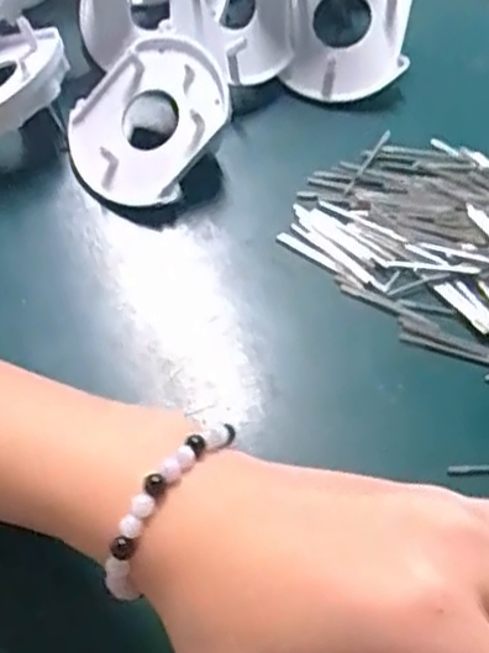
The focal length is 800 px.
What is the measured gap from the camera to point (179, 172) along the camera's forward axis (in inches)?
13.40

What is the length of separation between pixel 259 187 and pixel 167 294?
2.81 inches

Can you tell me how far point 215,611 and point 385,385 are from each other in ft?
0.516

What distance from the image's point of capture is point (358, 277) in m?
0.338

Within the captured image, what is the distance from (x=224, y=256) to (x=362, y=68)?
0.117m

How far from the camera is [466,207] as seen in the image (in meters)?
0.359

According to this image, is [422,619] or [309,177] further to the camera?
[309,177]

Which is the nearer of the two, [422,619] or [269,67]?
[422,619]

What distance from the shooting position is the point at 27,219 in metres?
0.336

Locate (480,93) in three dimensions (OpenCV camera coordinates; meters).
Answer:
(0.107, -0.105, 0.400)

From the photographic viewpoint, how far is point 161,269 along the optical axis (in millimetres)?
332

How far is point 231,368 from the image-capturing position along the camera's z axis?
0.309m

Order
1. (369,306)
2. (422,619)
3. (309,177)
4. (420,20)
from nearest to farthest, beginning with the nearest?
(422,619), (369,306), (309,177), (420,20)

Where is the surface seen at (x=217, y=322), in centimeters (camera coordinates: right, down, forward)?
(-1.1, -0.1, 31.9)

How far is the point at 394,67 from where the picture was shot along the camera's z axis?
38.8cm

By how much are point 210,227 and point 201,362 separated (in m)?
0.068

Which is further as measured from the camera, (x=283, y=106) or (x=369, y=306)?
(x=283, y=106)

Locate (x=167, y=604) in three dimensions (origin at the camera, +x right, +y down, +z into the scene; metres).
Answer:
(-0.017, 0.063, 0.175)

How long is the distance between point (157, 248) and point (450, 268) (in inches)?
4.73

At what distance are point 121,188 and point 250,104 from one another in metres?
0.075

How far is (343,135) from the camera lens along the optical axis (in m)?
0.379

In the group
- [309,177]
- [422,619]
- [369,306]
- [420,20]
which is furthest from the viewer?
[420,20]

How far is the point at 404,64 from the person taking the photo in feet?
1.277
